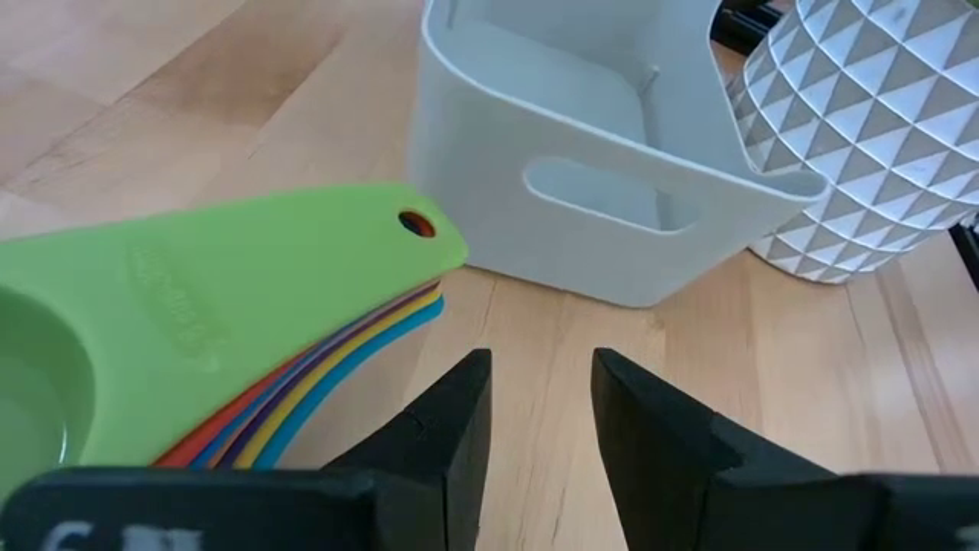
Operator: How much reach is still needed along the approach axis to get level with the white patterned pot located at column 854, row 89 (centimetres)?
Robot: 11.9
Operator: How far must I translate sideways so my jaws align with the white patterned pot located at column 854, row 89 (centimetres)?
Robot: right 13.7
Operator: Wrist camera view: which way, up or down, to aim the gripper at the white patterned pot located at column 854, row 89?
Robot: up
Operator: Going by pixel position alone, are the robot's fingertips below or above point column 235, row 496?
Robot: above
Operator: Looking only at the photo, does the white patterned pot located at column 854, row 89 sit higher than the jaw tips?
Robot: yes
